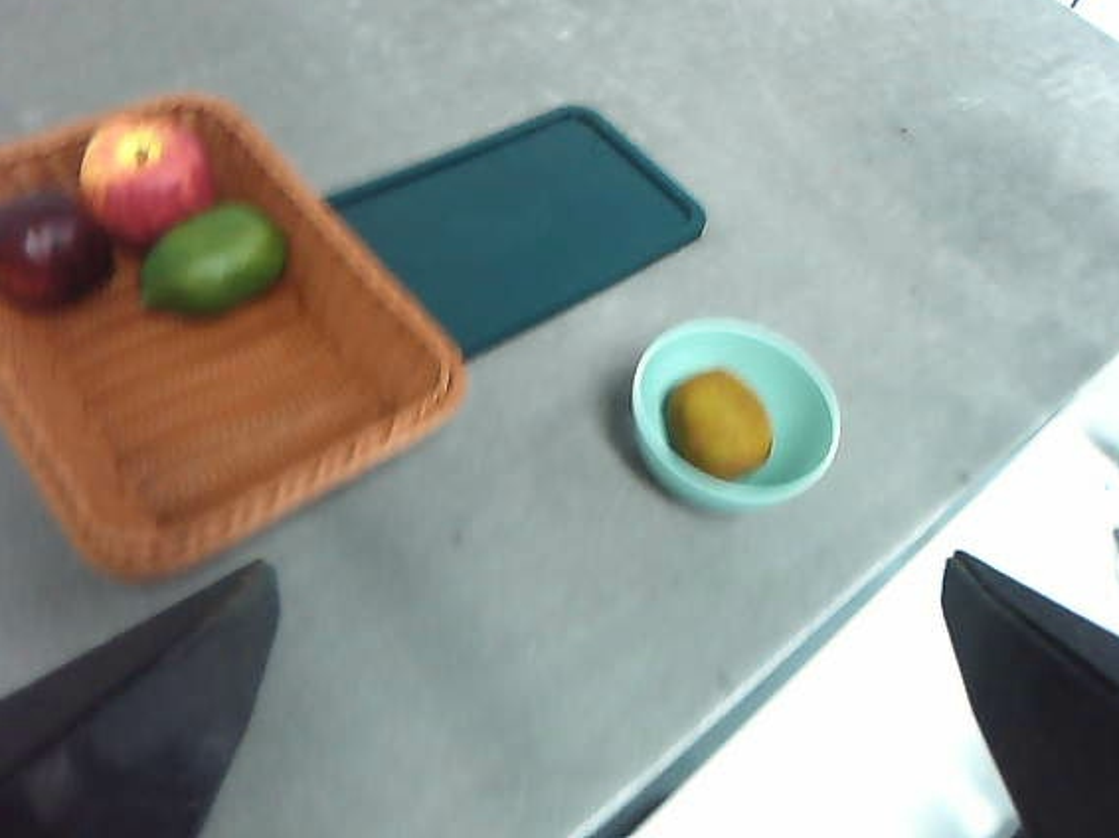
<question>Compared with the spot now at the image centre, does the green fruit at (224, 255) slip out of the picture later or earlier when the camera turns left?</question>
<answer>later</answer>
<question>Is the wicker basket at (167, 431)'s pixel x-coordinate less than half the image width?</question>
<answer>yes</answer>
